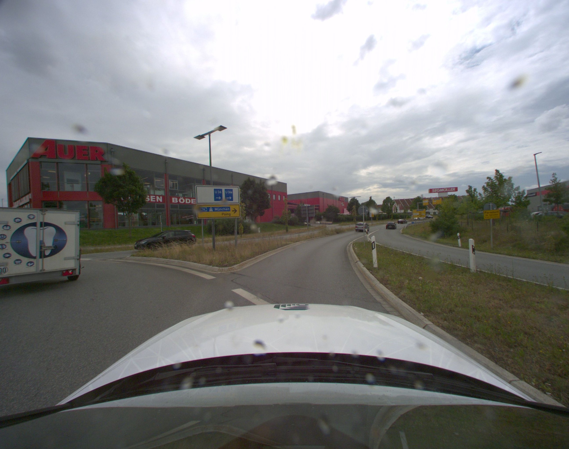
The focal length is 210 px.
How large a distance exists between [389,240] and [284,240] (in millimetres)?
10689

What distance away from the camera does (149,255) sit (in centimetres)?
1120

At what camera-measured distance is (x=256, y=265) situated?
8389 mm

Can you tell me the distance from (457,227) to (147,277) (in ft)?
101

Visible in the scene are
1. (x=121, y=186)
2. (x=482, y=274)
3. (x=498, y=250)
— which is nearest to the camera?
(x=482, y=274)

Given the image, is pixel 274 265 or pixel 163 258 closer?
pixel 274 265

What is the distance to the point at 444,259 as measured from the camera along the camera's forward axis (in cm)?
935

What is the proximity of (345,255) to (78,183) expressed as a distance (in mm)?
35904

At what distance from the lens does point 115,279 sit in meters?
6.56

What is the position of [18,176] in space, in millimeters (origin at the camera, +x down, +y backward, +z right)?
(-6411, -29329, -37173)

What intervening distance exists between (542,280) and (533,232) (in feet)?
46.6

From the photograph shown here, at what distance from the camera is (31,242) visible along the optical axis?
500cm

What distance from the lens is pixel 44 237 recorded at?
5.18m

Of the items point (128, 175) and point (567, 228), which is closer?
point (567, 228)

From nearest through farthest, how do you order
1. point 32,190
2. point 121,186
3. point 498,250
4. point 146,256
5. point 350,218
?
point 146,256
point 498,250
point 121,186
point 32,190
point 350,218

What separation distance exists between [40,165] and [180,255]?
95.1 ft

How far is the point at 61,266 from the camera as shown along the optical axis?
17.7 ft

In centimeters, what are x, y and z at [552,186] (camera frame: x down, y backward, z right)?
(-453, -2679, 3318)

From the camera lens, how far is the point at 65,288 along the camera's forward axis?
5473 millimetres

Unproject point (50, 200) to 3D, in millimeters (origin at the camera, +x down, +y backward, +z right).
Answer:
(-2682, -24860, -27842)

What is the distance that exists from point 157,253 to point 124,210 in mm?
16190

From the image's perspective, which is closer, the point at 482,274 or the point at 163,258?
the point at 482,274

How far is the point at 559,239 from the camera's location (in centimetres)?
1277
